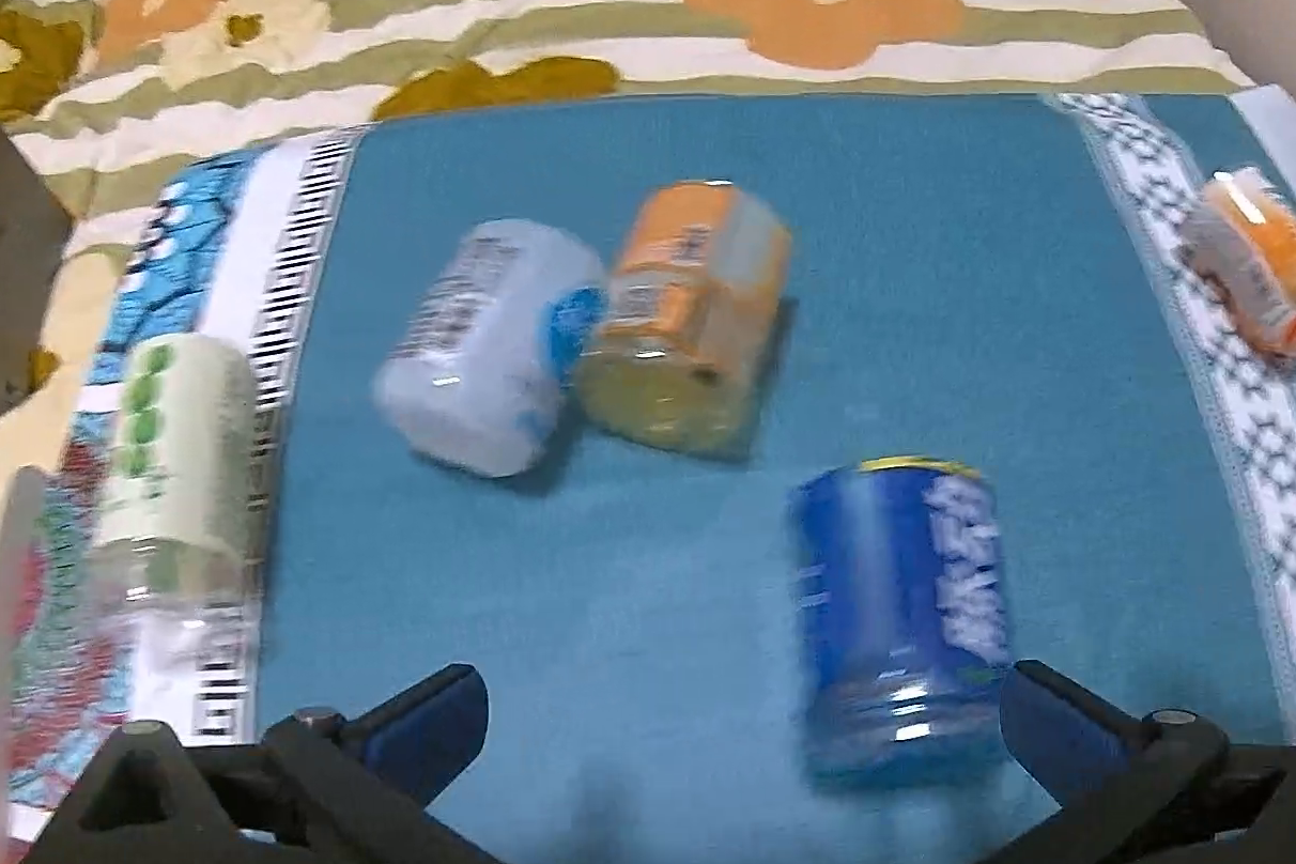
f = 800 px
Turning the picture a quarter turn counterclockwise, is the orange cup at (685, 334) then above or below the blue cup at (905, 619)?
Below.
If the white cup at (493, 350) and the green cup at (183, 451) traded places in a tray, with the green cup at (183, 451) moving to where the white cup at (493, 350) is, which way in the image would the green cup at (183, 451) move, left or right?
Right.
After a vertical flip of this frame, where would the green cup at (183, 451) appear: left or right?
Left.
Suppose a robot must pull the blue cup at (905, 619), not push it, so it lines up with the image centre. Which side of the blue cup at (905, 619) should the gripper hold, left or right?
Left.
